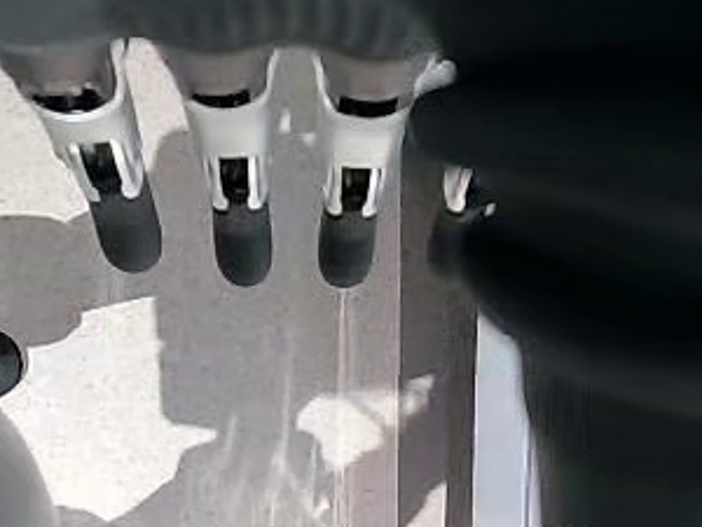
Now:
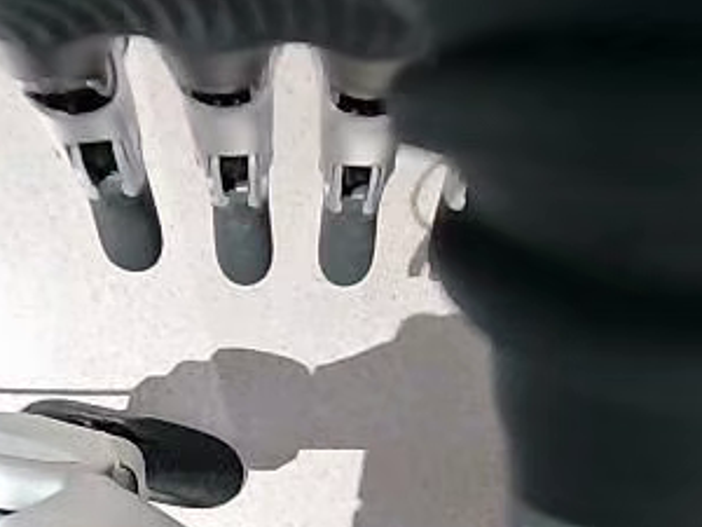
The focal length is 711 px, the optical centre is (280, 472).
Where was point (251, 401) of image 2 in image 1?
[0, 272]
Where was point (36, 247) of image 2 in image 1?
out of view
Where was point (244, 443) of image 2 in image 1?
[10, 320]
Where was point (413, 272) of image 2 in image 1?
hidden
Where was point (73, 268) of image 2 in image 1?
out of view
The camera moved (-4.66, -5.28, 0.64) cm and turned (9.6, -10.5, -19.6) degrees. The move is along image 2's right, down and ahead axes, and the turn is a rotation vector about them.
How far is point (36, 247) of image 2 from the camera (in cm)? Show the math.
Same point in image 1: out of view, so can't triangulate
Depth by eye: about 61.8 cm
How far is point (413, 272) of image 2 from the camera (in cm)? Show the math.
Same point in image 1: hidden, so can't triangulate
Depth by eye: about 69.0 cm
